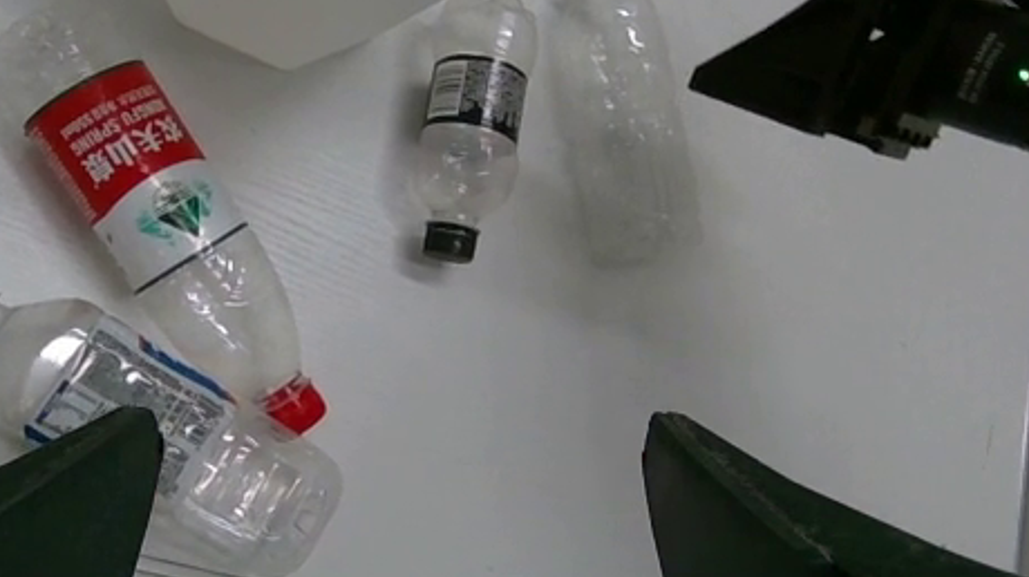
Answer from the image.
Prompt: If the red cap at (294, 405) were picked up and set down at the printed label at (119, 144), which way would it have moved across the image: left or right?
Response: Left.

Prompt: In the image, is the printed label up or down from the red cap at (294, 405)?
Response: Up.

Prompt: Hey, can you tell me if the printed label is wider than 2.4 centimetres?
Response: Yes.

